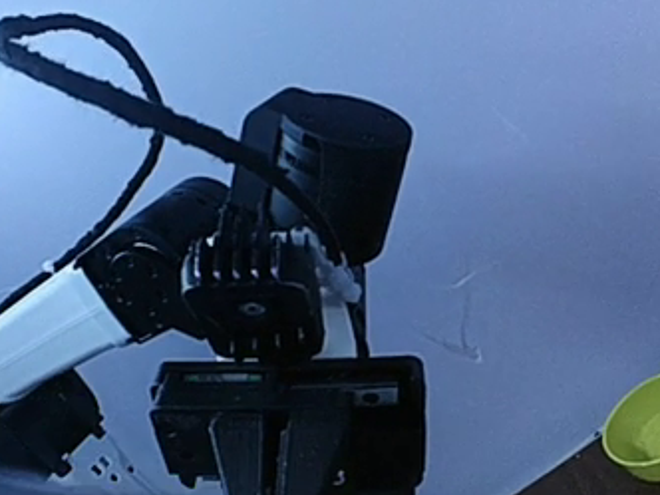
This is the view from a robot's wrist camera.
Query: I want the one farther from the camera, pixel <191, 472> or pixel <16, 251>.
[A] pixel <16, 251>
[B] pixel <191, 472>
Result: [A] pixel <16, 251>
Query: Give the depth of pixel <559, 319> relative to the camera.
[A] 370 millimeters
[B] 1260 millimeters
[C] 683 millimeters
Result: [C] 683 millimeters
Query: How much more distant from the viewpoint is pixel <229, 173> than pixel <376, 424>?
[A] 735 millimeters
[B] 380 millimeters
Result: [B] 380 millimeters
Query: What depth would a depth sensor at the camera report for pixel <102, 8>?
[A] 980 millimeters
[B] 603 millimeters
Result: [B] 603 millimeters
